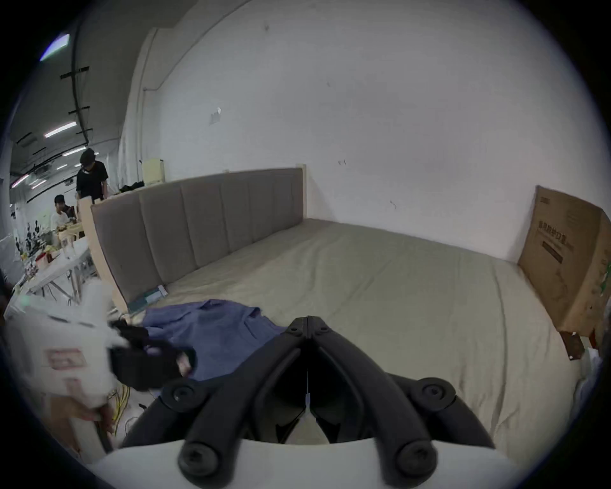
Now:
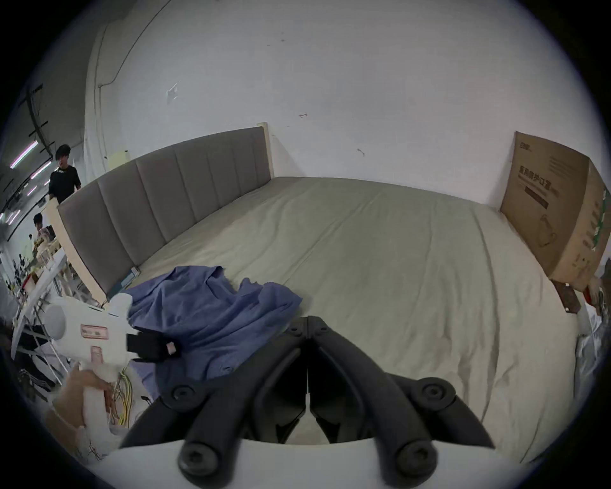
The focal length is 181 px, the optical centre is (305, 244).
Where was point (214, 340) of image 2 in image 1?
hidden
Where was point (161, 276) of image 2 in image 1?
[193, 303]
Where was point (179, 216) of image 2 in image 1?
[215, 245]
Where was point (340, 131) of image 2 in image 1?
[375, 181]
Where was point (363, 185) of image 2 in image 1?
[392, 237]
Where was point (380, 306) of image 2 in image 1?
[407, 361]
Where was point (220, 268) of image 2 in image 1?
[257, 310]
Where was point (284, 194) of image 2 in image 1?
[318, 239]
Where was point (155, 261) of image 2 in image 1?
[185, 285]
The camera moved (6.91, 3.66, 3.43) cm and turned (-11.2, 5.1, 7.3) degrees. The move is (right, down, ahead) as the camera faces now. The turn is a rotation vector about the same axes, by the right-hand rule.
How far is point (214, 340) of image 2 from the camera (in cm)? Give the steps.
In image 1: hidden, so can't triangulate
Depth ~ 27.1 cm
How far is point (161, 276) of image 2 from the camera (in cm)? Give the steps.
In image 1: (193, 303)
Lens distortion: too large to triangulate
Depth ~ 41.6 cm
